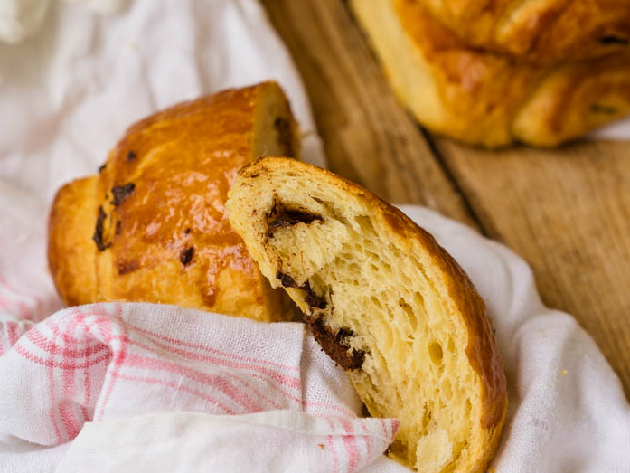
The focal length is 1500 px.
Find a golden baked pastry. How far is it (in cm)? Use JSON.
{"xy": [381, 312], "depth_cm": 36.1}
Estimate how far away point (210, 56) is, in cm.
46.6
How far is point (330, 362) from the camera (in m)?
0.365
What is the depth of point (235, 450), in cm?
33.9
